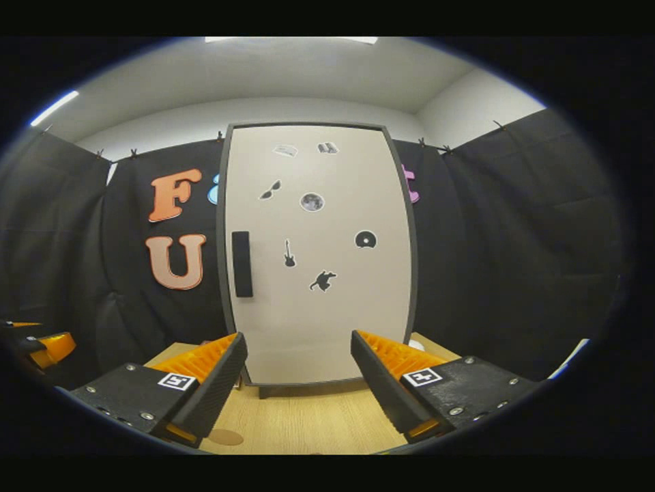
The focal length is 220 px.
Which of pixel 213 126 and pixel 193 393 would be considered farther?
pixel 213 126

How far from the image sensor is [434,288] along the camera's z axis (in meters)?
1.28

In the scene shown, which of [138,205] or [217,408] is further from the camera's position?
[138,205]

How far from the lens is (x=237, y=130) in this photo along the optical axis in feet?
1.29

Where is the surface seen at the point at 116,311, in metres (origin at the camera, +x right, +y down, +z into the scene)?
(-1.041, 0.378, 0.643)

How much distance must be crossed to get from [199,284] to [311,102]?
1.69 meters

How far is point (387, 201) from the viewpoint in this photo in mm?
440

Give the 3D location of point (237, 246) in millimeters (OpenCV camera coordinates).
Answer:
(-162, 0, 364)

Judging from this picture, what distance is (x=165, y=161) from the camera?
75.7 cm

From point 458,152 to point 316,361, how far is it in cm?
142.4

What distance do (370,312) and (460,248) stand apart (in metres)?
1.02

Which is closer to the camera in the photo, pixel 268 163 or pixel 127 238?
pixel 268 163

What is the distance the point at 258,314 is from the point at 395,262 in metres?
0.30

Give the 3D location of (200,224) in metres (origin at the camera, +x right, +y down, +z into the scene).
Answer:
(-0.554, -0.113, 0.834)

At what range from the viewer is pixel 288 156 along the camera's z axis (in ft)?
1.34

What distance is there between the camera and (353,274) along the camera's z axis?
42.1 cm

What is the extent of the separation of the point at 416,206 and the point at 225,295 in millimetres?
1238

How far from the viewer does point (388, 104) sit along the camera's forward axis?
5.029ft

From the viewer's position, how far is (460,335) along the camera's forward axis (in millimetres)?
1088

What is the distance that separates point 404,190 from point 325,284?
287 mm

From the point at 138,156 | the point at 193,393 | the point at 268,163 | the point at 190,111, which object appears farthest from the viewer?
the point at 190,111

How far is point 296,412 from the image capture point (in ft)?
1.25

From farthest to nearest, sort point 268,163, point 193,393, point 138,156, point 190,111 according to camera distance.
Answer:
1. point 190,111
2. point 138,156
3. point 268,163
4. point 193,393
